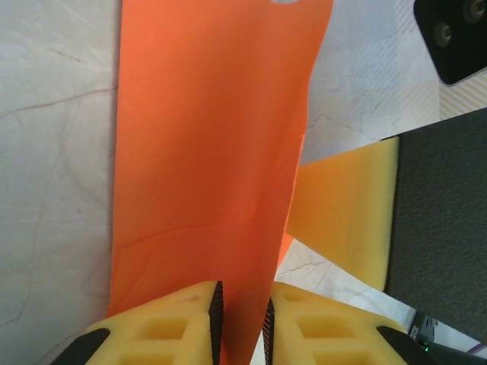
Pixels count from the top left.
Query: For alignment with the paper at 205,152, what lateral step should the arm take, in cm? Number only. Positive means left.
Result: 1.2
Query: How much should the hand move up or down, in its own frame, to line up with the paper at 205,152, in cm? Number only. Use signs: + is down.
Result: -3.7
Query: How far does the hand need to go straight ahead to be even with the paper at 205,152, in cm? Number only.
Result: 2.8
